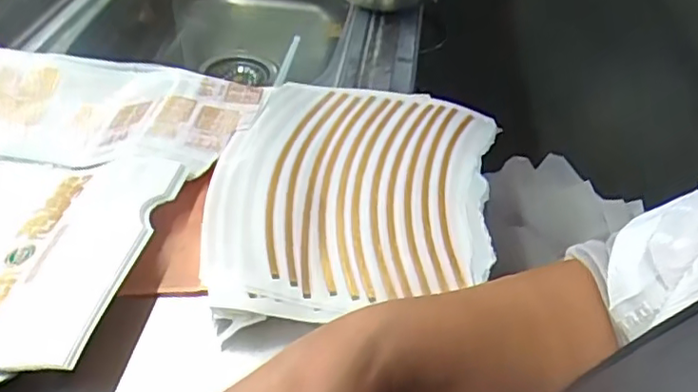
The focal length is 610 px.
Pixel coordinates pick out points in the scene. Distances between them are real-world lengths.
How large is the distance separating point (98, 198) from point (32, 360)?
141mm

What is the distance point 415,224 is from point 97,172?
0.25 metres

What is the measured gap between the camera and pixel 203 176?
484 mm

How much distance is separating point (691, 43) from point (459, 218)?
44.76 inches

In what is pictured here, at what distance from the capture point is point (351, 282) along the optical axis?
1.330ft

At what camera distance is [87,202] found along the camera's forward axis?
0.45 m

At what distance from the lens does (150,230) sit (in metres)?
0.41

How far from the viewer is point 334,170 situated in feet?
1.60

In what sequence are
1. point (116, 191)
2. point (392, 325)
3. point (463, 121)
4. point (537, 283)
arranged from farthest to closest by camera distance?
point (463, 121)
point (116, 191)
point (537, 283)
point (392, 325)

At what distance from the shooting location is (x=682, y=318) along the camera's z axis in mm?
223

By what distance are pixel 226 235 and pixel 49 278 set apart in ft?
0.38

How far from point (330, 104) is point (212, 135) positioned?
10.9 centimetres

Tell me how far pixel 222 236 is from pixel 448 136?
206 mm

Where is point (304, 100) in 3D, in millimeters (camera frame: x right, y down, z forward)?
(-41, -89, 574)

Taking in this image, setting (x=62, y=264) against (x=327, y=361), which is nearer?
(x=327, y=361)

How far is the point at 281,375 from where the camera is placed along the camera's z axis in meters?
0.24

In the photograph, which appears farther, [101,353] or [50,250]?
[50,250]

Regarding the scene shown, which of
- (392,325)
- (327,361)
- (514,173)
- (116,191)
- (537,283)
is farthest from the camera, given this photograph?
(514,173)

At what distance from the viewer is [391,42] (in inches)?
26.09

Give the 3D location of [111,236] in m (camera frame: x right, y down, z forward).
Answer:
(-0.161, 0.027, 0.417)

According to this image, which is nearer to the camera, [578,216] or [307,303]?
[307,303]

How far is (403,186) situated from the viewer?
0.47m

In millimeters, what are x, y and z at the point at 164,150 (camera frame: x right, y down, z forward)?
(-149, -36, 494)
